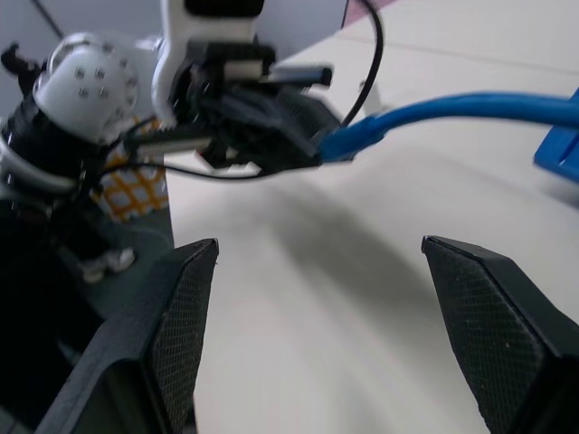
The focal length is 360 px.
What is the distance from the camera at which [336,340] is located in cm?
19.5

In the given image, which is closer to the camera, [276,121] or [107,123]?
[276,121]

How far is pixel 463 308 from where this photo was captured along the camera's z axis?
0.267ft

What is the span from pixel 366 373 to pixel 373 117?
129 mm

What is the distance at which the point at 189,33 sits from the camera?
176 millimetres

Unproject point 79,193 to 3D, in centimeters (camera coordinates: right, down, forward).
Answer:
(-16.6, -2.1, 28.2)

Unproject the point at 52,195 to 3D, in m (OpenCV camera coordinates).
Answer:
(-0.179, -0.019, 0.268)

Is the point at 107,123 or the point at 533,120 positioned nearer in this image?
the point at 533,120

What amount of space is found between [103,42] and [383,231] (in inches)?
8.62

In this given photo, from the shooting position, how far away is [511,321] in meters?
0.06

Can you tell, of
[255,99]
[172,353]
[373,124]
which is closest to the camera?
[172,353]

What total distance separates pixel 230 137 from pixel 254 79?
34 millimetres

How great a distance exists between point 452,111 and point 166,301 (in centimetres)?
8.0

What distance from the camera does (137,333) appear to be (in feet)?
0.20

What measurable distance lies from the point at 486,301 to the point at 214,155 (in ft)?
0.49

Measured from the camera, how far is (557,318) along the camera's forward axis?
0.06 m

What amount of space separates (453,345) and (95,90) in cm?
24.5

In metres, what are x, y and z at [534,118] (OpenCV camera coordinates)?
(0.055, -0.023, 0.079)

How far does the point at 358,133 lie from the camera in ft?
0.34

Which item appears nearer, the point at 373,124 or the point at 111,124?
the point at 373,124

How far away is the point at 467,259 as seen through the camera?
0.08m

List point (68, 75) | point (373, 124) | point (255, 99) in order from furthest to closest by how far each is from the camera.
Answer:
1. point (68, 75)
2. point (255, 99)
3. point (373, 124)

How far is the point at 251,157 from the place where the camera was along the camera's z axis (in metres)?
0.16
